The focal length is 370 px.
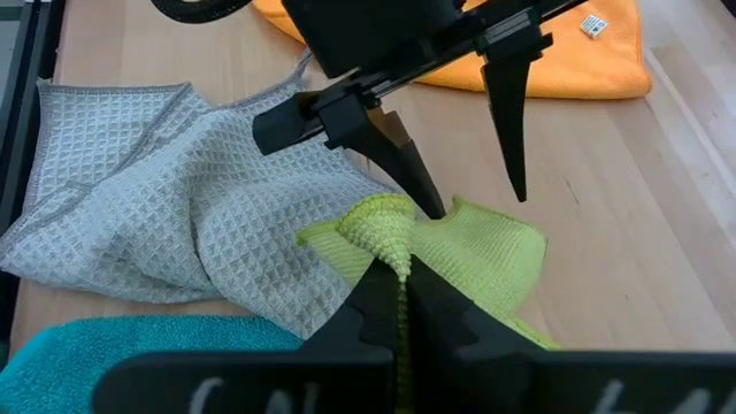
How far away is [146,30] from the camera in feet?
1.047

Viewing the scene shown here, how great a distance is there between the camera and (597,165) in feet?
1.061

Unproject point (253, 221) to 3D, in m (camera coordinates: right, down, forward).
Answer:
(-0.066, 0.008, 0.218)

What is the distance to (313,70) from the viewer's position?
0.323 meters

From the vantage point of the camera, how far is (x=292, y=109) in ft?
0.597

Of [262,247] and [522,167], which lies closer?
[522,167]

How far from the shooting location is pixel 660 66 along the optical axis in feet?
1.273

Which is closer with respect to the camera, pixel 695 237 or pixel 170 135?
pixel 170 135

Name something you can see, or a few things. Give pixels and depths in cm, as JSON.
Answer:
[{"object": "lime towel", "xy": [397, 235], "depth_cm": 10.0}]

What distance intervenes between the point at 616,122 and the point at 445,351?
1.229 ft

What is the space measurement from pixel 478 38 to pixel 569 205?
19.5cm

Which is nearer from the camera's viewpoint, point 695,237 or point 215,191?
point 215,191

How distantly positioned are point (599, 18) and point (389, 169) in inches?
14.06

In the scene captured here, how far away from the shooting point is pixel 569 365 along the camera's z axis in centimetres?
3.5

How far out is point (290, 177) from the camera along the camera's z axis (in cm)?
26.4

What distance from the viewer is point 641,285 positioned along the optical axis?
281mm

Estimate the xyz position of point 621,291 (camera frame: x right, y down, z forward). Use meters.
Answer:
(0.190, 0.063, 0.277)

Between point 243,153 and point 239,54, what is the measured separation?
0.110m
